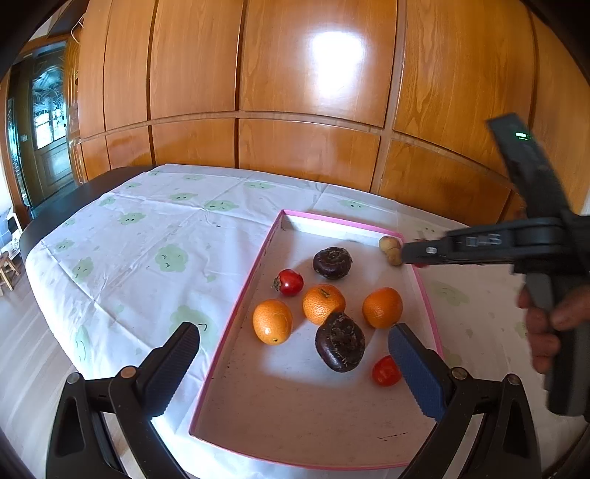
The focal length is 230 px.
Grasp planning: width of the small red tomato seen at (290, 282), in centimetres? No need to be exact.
3 cm
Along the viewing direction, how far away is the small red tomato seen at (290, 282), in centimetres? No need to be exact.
Roughly 22 cm.
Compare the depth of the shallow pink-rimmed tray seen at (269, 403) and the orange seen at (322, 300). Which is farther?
The orange is deeper.
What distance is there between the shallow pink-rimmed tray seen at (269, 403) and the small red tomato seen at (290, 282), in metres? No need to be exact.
Just about 0.12 m.
